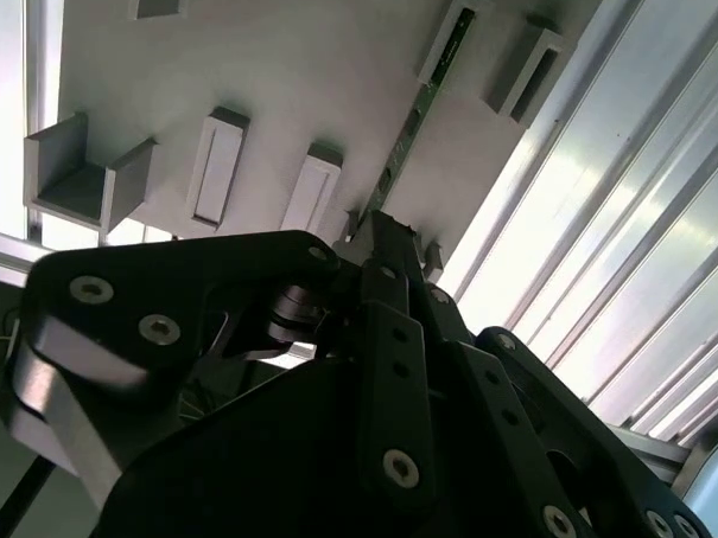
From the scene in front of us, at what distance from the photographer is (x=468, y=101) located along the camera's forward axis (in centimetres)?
21.0

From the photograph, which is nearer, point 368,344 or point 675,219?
point 368,344

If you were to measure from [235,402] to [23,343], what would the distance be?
0.114 ft

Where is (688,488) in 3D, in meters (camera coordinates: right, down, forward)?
(0.225, 0.150, 0.322)

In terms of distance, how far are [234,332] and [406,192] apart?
0.15m

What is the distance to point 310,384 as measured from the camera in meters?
0.08

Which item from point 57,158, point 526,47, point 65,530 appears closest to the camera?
point 526,47

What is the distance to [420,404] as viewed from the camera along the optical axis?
0.261ft

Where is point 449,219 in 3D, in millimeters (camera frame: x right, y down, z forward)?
(46, -25, 242)

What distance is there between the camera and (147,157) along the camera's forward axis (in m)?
0.23

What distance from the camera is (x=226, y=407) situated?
72 mm

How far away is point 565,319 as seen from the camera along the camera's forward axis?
0.925 ft

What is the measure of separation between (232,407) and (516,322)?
0.24 m

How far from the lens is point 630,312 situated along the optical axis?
276mm

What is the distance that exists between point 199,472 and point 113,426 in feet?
0.06

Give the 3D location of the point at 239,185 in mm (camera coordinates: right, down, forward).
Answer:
(-60, -42, 235)

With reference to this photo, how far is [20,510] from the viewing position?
982 millimetres

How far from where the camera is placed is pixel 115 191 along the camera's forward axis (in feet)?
0.66

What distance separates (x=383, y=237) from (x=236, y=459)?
0.10m

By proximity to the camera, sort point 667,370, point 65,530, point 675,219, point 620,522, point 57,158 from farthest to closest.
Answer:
point 65,530
point 667,370
point 675,219
point 57,158
point 620,522

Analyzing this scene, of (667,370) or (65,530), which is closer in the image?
(667,370)

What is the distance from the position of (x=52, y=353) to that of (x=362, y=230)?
0.11 metres

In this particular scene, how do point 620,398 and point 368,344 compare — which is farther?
point 620,398
